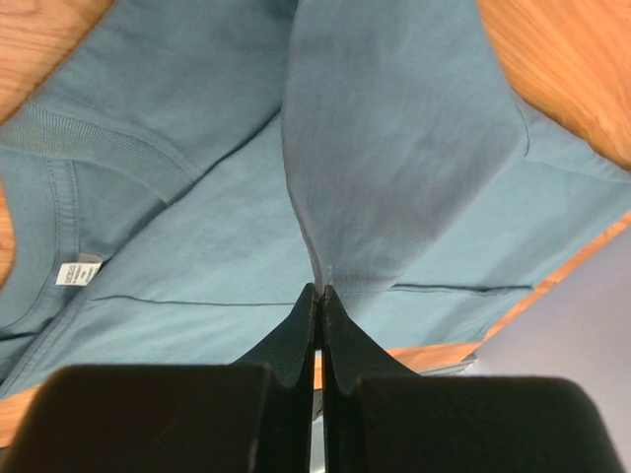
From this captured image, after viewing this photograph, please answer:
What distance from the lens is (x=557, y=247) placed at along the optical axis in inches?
21.19

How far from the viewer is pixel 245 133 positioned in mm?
206

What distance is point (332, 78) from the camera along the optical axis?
6.94 inches

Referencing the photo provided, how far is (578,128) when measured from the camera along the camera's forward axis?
0.339 m

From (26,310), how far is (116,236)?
7.7 cm

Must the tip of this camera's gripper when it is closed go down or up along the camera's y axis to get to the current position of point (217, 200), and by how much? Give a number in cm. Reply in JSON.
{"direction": "up", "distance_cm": 4.3}

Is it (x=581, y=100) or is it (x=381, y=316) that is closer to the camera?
(x=581, y=100)

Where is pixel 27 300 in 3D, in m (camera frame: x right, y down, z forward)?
(-0.175, 0.036, 0.226)

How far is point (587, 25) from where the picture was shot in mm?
254

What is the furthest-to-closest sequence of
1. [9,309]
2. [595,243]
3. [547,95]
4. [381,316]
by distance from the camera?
[595,243], [381,316], [547,95], [9,309]

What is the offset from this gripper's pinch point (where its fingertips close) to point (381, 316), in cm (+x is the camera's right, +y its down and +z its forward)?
(7.1, 7.1, 30.7)

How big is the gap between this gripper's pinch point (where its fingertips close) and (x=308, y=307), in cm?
3.3

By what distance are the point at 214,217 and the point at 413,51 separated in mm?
148

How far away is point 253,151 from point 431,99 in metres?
0.108

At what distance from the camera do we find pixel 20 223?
0.635 feet

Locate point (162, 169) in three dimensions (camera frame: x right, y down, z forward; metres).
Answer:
(-0.084, -0.036, 0.201)

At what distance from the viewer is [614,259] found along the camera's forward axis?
2.134 ft

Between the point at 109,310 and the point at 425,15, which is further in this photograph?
the point at 109,310

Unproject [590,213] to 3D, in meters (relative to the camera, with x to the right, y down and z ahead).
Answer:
(0.348, -0.034, 0.494)

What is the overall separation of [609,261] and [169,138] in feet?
2.436

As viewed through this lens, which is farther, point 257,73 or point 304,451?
point 257,73

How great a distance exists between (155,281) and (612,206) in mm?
565

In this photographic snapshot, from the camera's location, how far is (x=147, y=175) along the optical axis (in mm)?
200

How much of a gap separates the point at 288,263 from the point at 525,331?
0.654 metres

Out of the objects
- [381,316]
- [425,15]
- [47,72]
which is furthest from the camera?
[381,316]

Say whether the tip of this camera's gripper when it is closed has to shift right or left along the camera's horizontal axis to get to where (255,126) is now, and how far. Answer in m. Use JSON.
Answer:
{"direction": "left", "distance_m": 0.034}

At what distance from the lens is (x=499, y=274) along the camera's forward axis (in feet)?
1.706
